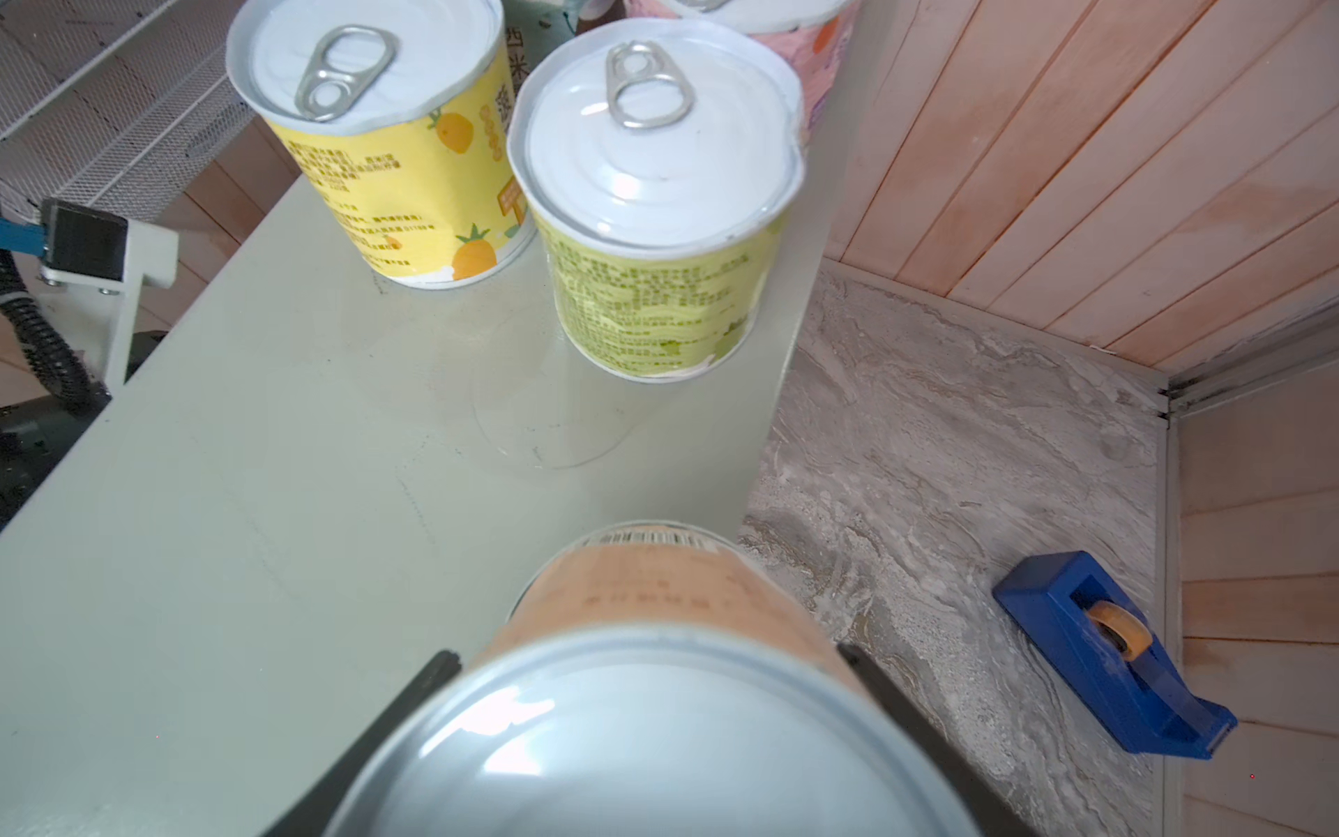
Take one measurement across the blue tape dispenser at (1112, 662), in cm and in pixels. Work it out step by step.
Physical span: about 8.5 cm
Endpoints: (1076, 694), (1151, 629)
Span in the image = sqrt((1151 - 1076)^2 + (694 - 629)^2) = 99 px
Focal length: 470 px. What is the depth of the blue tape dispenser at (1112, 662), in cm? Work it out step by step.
Depth = focal length * physical span / span in the image = 470 * 8.5 / 99 = 40.4 cm
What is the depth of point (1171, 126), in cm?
39.0
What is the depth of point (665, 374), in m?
0.156
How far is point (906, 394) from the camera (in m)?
0.536
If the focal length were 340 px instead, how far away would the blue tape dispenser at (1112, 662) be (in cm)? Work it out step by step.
Depth = focal length * physical span / span in the image = 340 * 8.5 / 99 = 29.2 cm
